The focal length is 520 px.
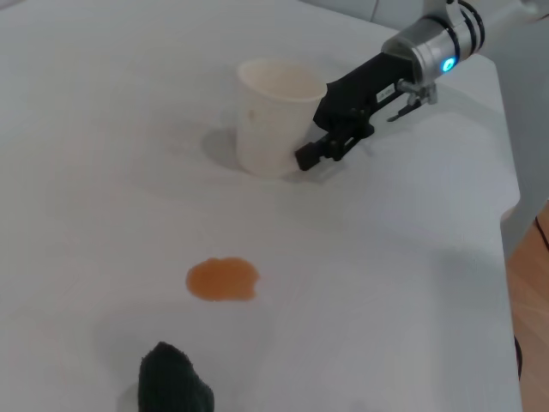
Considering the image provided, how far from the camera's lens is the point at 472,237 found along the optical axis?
0.440 metres

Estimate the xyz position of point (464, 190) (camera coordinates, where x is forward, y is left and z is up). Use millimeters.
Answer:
(497, -185, 17)

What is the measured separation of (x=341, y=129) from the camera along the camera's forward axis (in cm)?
43.3

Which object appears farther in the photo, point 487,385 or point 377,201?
point 377,201

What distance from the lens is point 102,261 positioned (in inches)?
13.22

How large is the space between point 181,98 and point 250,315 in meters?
0.277

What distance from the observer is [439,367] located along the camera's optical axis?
325 millimetres

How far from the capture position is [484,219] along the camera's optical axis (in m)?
0.465

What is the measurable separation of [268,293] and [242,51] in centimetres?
39.6

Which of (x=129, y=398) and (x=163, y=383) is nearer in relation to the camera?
(x=163, y=383)

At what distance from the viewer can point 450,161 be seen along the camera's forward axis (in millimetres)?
534

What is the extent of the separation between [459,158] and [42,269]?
0.413m

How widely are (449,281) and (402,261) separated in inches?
1.43

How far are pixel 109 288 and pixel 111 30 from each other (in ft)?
1.312

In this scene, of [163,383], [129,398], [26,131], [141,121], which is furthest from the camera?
[141,121]

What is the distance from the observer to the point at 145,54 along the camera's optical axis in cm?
58.4

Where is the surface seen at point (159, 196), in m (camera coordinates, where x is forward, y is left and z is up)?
(0.398, 0.083, 0.009)

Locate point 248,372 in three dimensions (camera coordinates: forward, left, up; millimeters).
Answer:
(294, 11, -92)

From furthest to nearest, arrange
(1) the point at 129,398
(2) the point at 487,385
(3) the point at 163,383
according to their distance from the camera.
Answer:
(2) the point at 487,385
(1) the point at 129,398
(3) the point at 163,383

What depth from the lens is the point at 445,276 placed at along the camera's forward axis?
0.394 m

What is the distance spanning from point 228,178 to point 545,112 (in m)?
0.631

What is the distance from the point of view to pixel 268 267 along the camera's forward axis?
36.2 centimetres

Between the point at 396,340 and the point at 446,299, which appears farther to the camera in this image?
the point at 446,299
